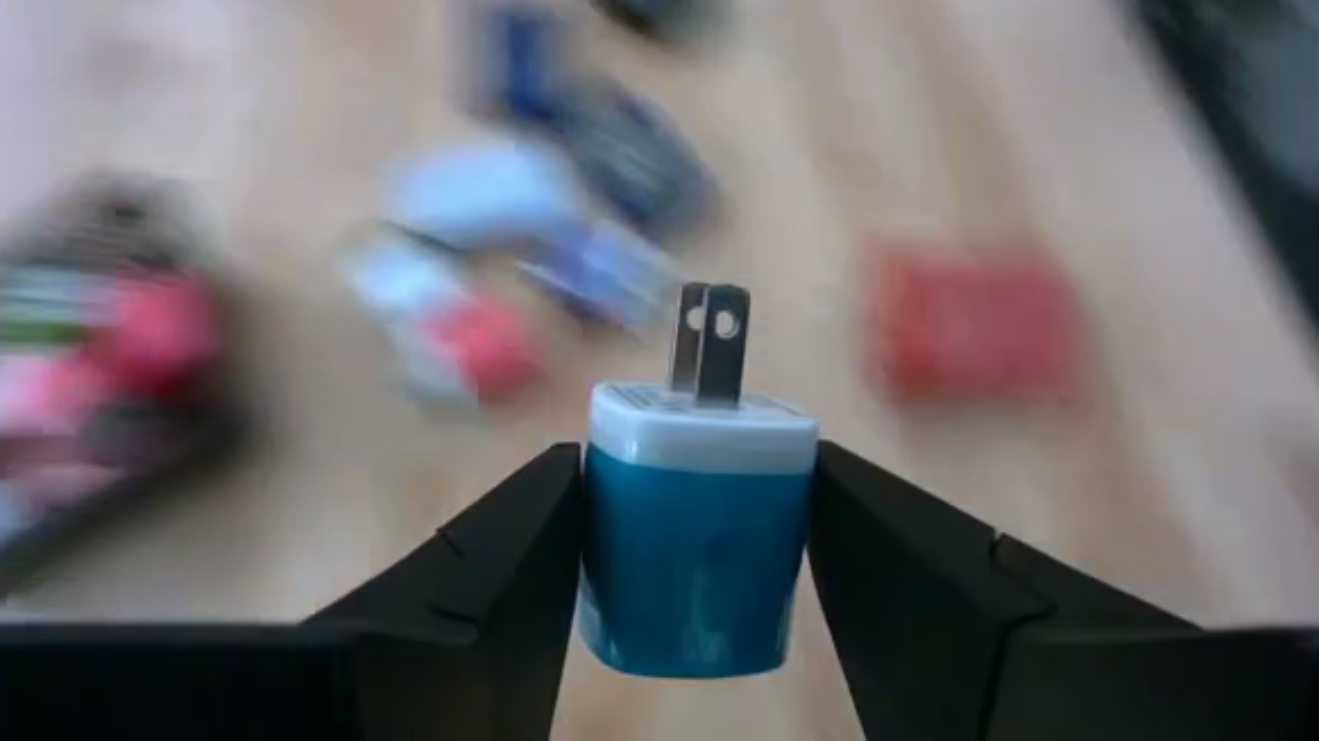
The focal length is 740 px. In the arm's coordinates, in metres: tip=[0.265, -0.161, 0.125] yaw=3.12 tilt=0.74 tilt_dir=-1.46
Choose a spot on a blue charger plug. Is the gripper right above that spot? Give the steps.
Blue charger plug: pixel (696, 538)
Spot straight below the gripper: (697, 468)
Offset right in the image ≈ 0.000 m
Offset up in the image ≈ -0.012 m
Image right, in the arm's axes = (cos(yaw), sin(yaw)) = (cos(3.12), sin(3.12)) = (-1.000, 0.022)
Image up, in the arm's axes = (-sin(yaw), cos(yaw)) = (-0.022, -1.000)
Move = offset right · image right + offset up · image up = 0.000 · (-1.000, 0.022) + (-0.012) · (-0.022, -1.000) = (0.000, 0.012) m
Goal = tip + move = (0.265, -0.161) + (0.000, 0.012) = (0.265, -0.149) m
Length of the move = √(0.000² + 0.012²) = 0.012 m
Lined up (within 0.02 m)? 0.012 < 0.02, so yes
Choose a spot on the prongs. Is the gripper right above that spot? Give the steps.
Prongs: pixel (712, 345)
Spot straight below the gripper: (697, 468)
Offset right in the image ≈ 0.003 m
Offset up in the image ≈ 0.014 m
Image right, in the arm's axes = (cos(yaw), sin(yaw)) = (cos(3.12), sin(3.12)) = (-1.000, 0.022)
Image up, in the arm's axes = (-sin(yaw), cos(yaw)) = (-0.022, -1.000)
Move = offset right · image right + offset up · image up = 0.003 · (-1.000, 0.022) + 0.014 · (-0.022, -1.000) = (-0.003, -0.014) m
Goal = tip + move = (0.265, -0.161) + (-0.003, -0.014) = (0.262, -0.175) m
Length of the move = √((-0.003)² + (-0.014)²) = 0.014 m
Lined up (within 0.02 m)? 0.014 < 0.02, so yes
